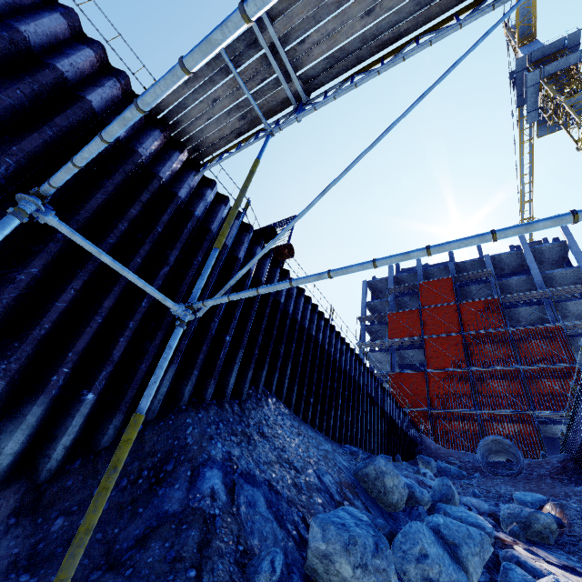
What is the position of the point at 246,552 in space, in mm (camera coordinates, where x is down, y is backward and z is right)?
(2978, -3314, -502)

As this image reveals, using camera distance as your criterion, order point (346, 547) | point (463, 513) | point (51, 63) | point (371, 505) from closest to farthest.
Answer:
point (346, 547) → point (51, 63) → point (371, 505) → point (463, 513)

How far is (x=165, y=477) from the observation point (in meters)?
3.98

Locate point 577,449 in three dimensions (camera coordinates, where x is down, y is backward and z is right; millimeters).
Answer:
(7711, -14141, 13942)

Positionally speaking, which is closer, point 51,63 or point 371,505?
point 51,63

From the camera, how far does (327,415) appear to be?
9.89 m

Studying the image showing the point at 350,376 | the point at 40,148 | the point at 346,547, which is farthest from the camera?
the point at 350,376

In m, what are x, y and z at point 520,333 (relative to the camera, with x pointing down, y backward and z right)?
(4.08, -28.11, 22.18)

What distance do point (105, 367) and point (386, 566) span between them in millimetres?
4345

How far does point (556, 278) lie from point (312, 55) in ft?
133

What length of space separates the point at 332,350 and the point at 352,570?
26.2 feet

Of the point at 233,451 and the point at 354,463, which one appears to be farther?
the point at 354,463

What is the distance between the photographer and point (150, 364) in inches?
195

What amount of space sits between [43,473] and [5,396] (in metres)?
1.04

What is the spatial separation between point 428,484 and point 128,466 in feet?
38.9

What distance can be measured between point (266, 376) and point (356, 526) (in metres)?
4.43

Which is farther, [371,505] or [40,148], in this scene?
[371,505]

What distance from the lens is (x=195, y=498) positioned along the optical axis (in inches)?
146

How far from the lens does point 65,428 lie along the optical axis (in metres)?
3.78

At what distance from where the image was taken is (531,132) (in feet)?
150

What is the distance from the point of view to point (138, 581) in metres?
2.67

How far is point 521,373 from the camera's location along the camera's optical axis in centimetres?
2736

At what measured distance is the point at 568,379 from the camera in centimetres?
2545
